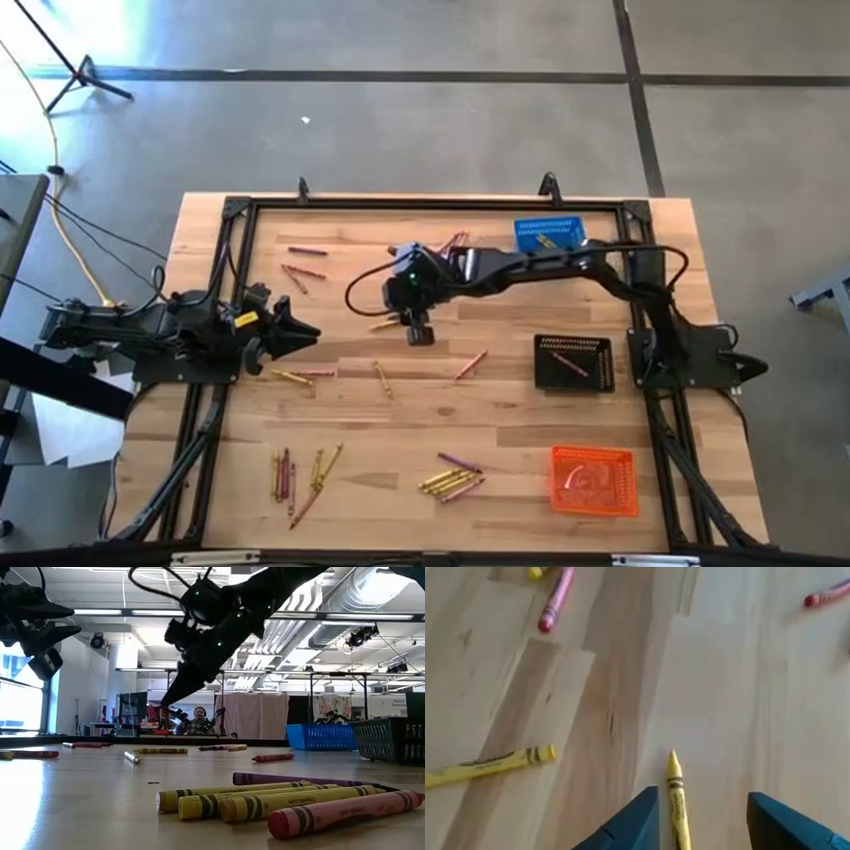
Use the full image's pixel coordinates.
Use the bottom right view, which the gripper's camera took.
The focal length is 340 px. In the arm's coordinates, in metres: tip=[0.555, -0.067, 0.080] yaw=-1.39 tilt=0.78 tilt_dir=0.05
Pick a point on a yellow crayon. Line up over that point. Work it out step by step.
Yellow crayon: pixel (680, 832)
Where the gripper would land: (681, 839)
Error right in the image ≈ 0.000 m
Error up in the image ≈ 0.004 m
Image right, in the arm's axes = (cos(yaw), sin(yaw)) = (cos(-1.39), sin(-1.39)) = (0.180, -0.984)
Image up, in the arm's axes = (-sin(yaw), cos(yaw)) = (0.984, 0.180)
Move = error right × image right + error up × image up = 0.000 × (0.180, -0.984) + 0.004 × (0.984, 0.180) = (0.004, 0.001) m
Goal = tip + move = (0.555, -0.067) + (0.004, 0.001) = (0.559, -0.066) m
Distance to move = √(0.004² + 0.001²) = 0.004 m
Lined up to begin with (within 0.02 m)? 0.004 < 0.02, so yes
